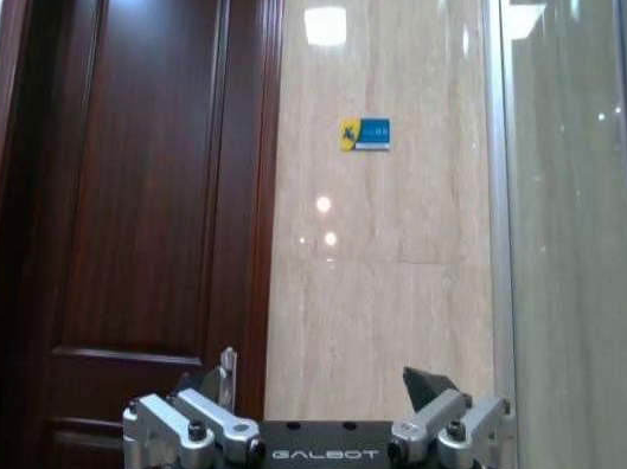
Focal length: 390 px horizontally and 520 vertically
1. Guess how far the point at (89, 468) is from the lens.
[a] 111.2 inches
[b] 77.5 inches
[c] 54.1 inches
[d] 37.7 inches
[d]
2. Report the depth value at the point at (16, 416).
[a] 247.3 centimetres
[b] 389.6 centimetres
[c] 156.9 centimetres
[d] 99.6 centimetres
[d]
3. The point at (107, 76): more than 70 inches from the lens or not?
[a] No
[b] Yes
[a]
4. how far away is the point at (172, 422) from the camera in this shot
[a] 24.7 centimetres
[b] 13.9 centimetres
[b]
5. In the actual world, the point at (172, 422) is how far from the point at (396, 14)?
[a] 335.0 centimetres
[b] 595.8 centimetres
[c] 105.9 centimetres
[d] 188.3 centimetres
[c]
